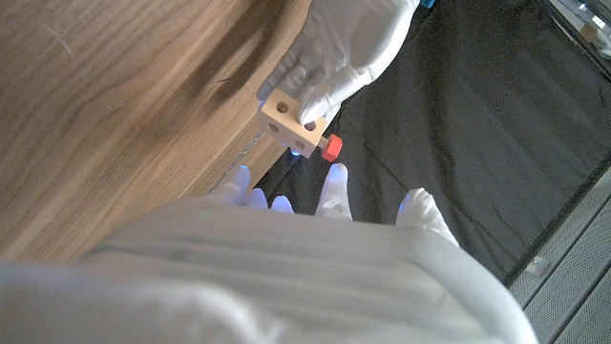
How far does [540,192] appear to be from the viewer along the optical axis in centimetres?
71.2

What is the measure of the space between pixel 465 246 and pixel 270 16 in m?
0.829

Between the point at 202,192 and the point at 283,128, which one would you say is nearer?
the point at 283,128

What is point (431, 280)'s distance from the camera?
60 mm

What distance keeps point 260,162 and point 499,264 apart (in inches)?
33.07

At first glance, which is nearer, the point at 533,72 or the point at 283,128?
the point at 283,128

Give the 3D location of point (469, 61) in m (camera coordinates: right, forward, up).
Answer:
(0.555, 0.737, 0.378)

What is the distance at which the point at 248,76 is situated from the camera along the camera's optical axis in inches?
11.73

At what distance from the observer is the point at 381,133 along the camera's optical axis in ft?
2.398

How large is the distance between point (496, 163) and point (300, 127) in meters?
0.823

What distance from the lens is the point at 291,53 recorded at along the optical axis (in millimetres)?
234

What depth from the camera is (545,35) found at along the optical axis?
744mm

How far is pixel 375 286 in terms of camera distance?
0.188 feet

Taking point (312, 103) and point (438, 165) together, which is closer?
point (312, 103)

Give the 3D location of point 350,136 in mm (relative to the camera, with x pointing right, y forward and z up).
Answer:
(142, 732, 138)

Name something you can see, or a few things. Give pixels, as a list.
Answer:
- screw (331, 147)

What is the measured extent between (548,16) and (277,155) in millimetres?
1052

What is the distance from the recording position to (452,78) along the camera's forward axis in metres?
0.735
